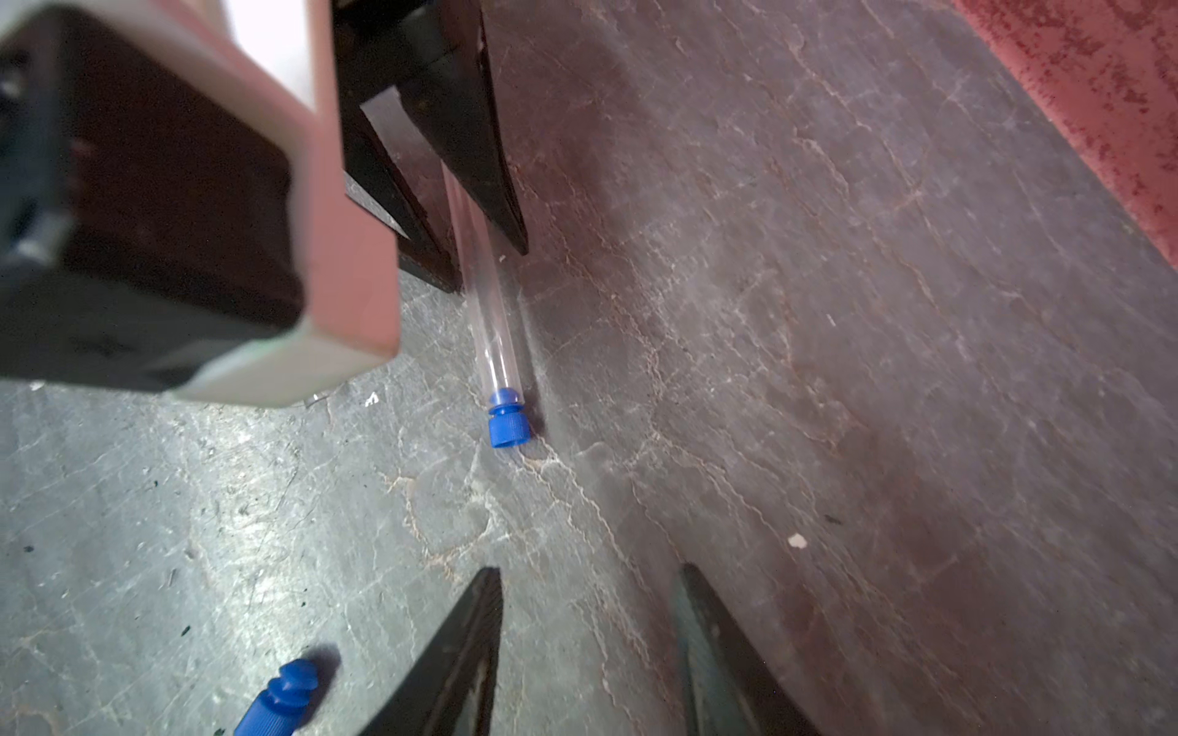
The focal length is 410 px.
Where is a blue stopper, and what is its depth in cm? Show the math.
Position in the image: (509, 425)
Edges: (501, 389), (512, 445)
Apparent size = sqrt((512 - 501)^2 + (445 - 389)^2) = 57 px
Real size: about 2.2 cm
Distance = focal length * real size / apparent size = 410 * 2.2 / 57 = 15.8 cm
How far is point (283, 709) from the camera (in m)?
0.131
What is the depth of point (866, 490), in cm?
18.2
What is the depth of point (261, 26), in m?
0.064
